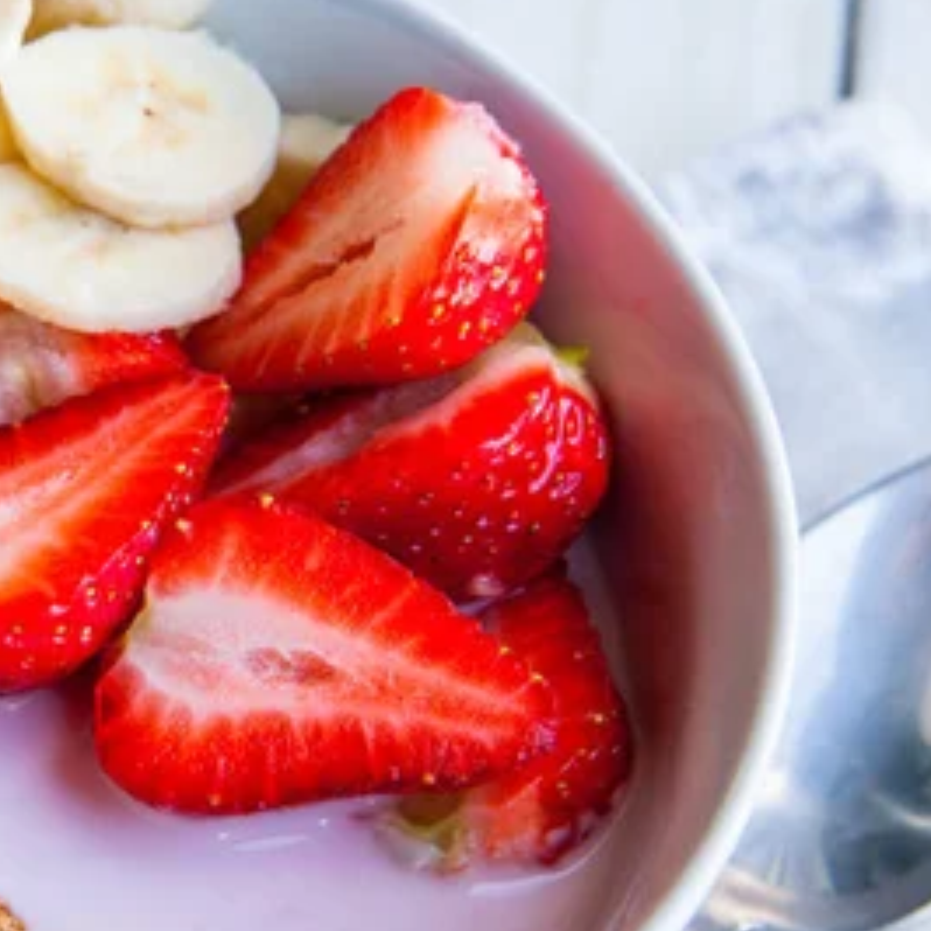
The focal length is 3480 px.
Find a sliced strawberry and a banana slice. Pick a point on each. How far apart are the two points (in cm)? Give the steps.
Sliced strawberry: at (299, 673), depth: about 30.1 cm
Banana slice: at (85, 257), depth: about 31.7 cm
Gap in the image plane: about 4.2 cm
Depth gap = 31.7 - 30.1 = 1.6 cm
Straight-line distance = sqrt(gap in the image plane^2 + depth gap^2) = sqrt(4.2^2 + 1.6^2) = 4.5 cm
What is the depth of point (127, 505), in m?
0.310
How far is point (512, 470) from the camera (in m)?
0.310
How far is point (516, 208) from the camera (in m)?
0.313
